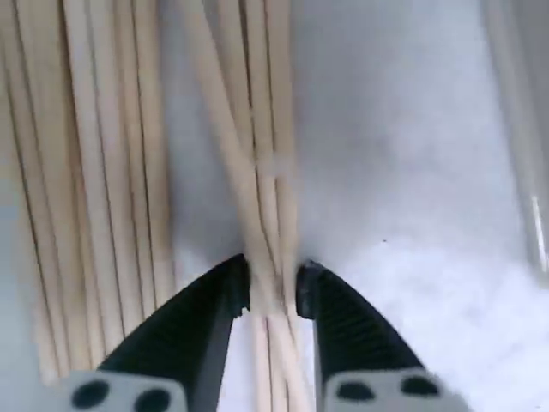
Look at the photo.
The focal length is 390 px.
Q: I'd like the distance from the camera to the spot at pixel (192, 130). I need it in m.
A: Its depth is about 0.112 m.
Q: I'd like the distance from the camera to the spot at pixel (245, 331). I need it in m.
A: Its depth is about 0.130 m.
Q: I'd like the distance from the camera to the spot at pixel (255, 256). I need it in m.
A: Its depth is about 0.122 m.
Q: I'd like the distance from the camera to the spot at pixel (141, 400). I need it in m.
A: Its depth is about 0.075 m.
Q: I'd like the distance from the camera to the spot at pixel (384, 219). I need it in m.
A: Its depth is about 0.122 m.
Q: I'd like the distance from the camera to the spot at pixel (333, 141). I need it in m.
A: Its depth is about 0.115 m.
